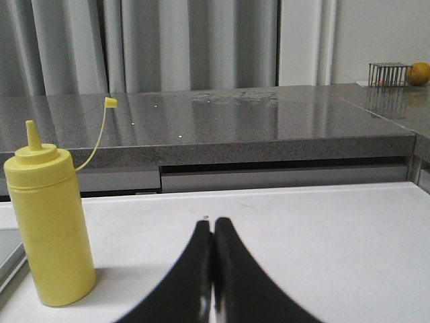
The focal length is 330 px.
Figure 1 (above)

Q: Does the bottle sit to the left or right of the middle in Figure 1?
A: left
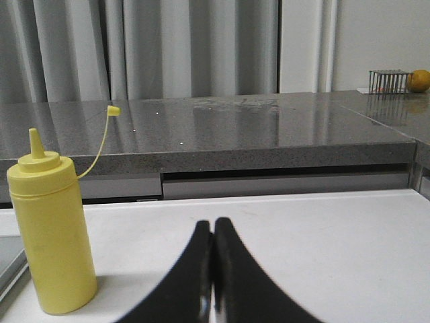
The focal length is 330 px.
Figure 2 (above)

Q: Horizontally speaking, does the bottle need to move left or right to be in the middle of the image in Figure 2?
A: right
